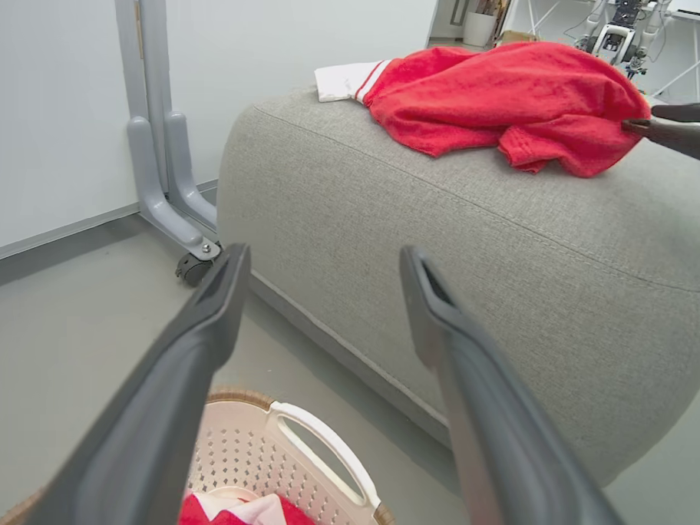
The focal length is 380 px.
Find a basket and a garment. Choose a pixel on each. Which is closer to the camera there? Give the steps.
Basket: pixel (252, 462), depth ~ 36.4 cm
Garment: pixel (532, 97), depth ~ 32.6 cm
Compare the depths: 32.6 < 36.4
Closer to the camera: garment
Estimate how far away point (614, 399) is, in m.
0.27
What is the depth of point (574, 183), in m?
0.32
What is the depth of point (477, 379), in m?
0.07
